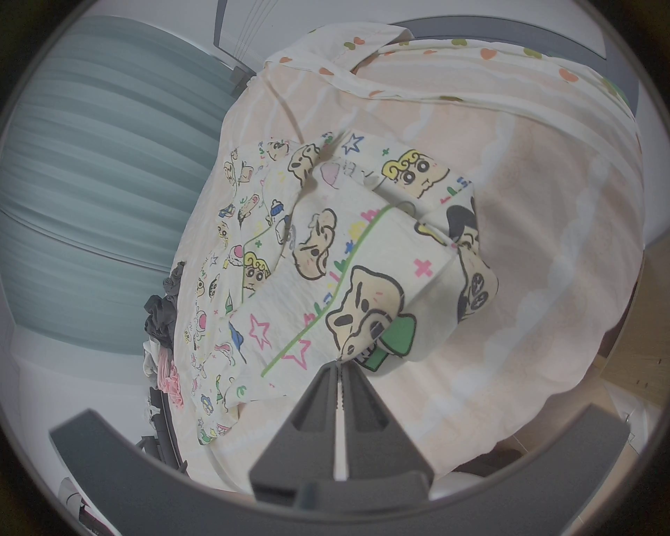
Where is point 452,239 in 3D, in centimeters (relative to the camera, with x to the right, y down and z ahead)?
(6.9, -1.7, 9.4)

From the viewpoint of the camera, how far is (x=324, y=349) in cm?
9.4

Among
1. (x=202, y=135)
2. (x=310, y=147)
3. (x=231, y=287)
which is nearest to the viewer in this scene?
(x=310, y=147)

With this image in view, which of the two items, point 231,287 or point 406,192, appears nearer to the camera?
point 406,192

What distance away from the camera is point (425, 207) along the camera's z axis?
0.109 m

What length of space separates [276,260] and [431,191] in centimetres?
15.2

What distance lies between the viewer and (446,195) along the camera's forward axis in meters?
0.100

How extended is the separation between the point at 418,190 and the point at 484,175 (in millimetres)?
47

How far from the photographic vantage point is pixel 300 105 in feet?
0.681

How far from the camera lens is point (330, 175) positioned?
0.515 feet

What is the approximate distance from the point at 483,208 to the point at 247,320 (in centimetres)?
17.9

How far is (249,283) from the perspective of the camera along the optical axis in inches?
7.27

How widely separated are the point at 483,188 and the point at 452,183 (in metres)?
0.021

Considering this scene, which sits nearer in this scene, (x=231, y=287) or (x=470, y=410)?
(x=470, y=410)

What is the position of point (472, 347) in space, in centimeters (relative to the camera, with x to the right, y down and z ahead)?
(7.1, 4.0, 7.4)

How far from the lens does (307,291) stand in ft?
0.361

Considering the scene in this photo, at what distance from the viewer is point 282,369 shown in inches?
4.19

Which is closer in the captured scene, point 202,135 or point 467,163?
point 467,163

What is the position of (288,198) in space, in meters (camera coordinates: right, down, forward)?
(-0.048, -0.073, 0.177)

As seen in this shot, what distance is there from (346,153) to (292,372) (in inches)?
7.38

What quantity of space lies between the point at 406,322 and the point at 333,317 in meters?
0.037

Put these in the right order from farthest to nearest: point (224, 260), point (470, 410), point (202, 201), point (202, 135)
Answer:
1. point (202, 135)
2. point (202, 201)
3. point (224, 260)
4. point (470, 410)

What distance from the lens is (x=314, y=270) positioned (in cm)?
11.4
